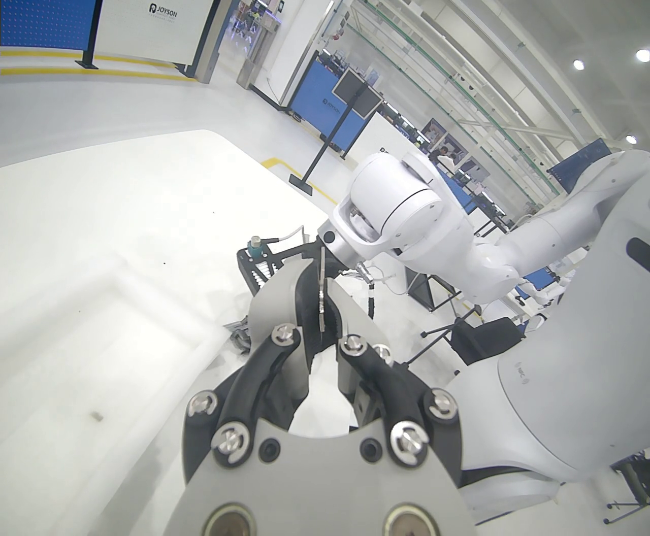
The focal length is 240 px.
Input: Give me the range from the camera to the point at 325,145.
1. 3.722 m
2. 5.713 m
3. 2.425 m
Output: 3
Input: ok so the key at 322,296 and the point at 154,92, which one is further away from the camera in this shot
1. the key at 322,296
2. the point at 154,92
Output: 2
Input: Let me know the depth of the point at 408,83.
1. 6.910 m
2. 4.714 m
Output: 2
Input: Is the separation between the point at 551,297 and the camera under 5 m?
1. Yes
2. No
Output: 1
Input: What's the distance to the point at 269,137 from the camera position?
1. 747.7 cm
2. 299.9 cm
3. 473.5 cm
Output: 2
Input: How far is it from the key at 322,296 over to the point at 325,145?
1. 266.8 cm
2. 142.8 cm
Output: 1
